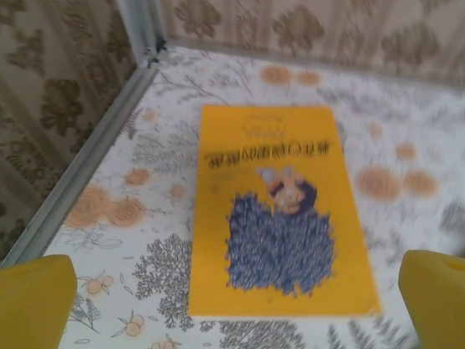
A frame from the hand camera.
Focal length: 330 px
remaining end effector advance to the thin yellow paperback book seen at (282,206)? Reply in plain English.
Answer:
Projected onto the approach axis, the distance from the fingertips to the thin yellow paperback book seen at (282,206) comes to 17.0 centimetres.
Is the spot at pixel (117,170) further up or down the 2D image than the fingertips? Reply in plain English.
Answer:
In the 2D image, the spot at pixel (117,170) appears further up.
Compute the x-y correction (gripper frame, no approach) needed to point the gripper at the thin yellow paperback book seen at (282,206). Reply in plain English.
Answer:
In the tool frame, pointing the fingers straight at the thin yellow paperback book seen at (282,206) calls for a shift of 4.4 centimetres right and 10.2 centimetres down.
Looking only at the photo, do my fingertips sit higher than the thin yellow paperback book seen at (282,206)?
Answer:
No.
